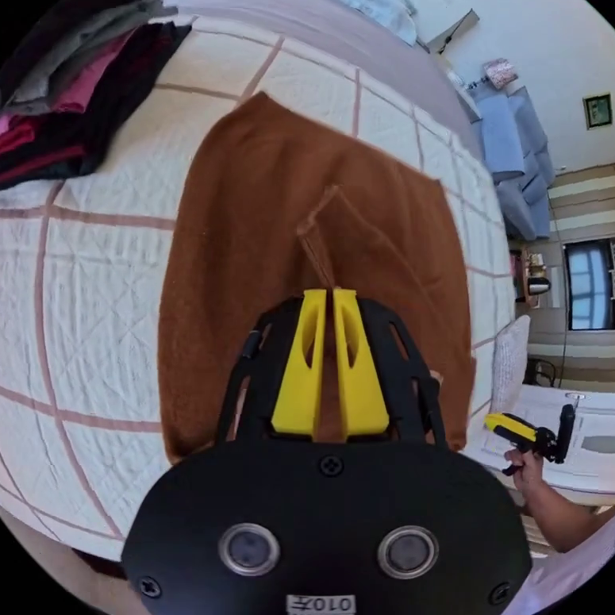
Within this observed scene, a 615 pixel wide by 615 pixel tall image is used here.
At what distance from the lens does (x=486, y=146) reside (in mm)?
1069

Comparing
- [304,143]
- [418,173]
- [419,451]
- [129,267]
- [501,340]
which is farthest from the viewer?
[501,340]

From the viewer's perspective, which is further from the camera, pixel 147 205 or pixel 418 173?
pixel 418 173

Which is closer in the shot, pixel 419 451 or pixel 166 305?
pixel 419 451

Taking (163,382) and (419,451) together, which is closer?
(419,451)

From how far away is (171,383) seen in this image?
0.18 meters

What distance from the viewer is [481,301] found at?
48.9 cm

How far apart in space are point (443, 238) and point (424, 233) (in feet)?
0.25

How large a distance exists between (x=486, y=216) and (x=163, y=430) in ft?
3.07

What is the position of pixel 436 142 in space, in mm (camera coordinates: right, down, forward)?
(352, -455, 446)

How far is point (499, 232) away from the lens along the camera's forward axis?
0.62 metres

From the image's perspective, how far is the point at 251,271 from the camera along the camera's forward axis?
0.710 feet

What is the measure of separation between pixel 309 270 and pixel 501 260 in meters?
0.81

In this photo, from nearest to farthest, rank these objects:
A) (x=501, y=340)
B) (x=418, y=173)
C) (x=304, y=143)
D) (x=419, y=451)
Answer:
(x=419, y=451) < (x=304, y=143) < (x=418, y=173) < (x=501, y=340)

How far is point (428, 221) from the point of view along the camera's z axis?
0.36 m

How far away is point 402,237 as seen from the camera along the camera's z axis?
0.31 meters

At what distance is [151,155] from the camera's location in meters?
0.17

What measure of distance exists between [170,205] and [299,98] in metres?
0.27

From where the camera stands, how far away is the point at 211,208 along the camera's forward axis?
198 mm

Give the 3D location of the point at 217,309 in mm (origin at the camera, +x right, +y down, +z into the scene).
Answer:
(-84, 3, 201)

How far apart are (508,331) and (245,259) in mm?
778

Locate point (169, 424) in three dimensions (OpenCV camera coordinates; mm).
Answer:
(-131, 110, 172)
